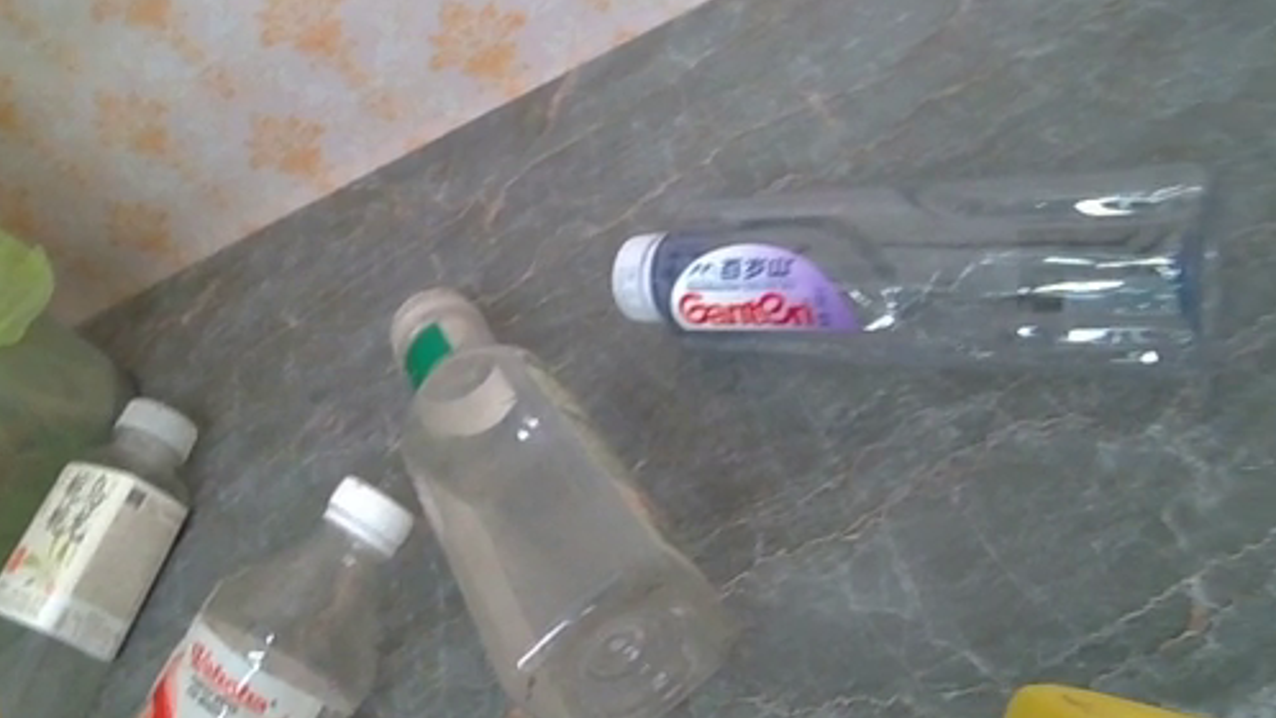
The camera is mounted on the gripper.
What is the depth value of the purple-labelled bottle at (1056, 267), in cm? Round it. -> 26
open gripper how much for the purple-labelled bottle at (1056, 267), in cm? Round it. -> 5
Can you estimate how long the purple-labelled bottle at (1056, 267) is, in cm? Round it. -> 18
